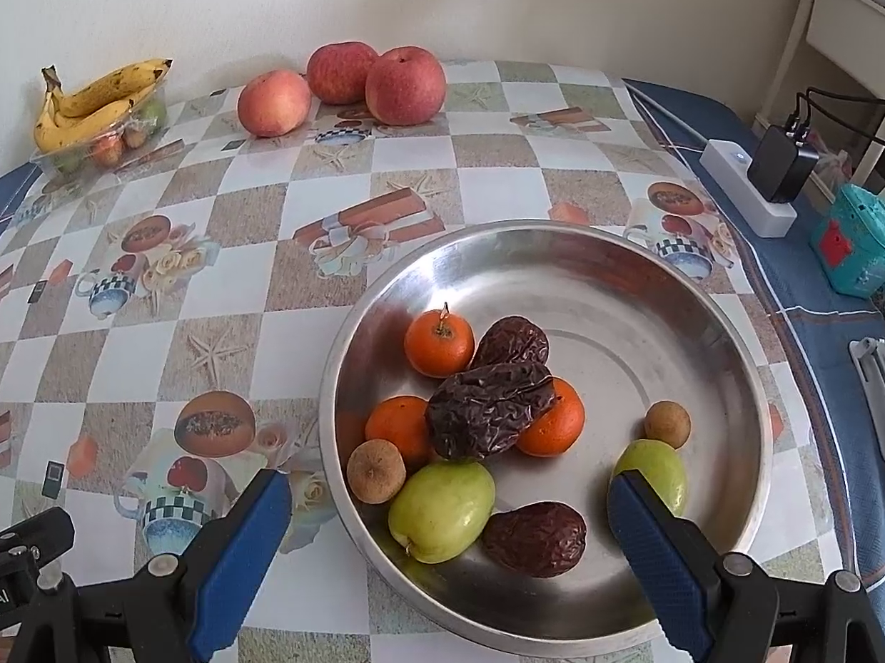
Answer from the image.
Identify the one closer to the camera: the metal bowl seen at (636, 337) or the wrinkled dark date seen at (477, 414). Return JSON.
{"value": "wrinkled dark date"}

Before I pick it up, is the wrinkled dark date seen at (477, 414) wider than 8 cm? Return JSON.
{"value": false}

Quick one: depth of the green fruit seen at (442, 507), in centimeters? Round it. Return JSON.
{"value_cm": 16}

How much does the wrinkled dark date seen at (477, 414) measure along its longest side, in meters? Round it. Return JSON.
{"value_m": 0.05}

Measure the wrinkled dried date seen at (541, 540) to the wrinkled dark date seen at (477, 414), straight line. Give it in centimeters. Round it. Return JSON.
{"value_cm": 6}

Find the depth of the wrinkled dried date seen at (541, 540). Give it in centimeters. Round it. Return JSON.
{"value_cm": 16}

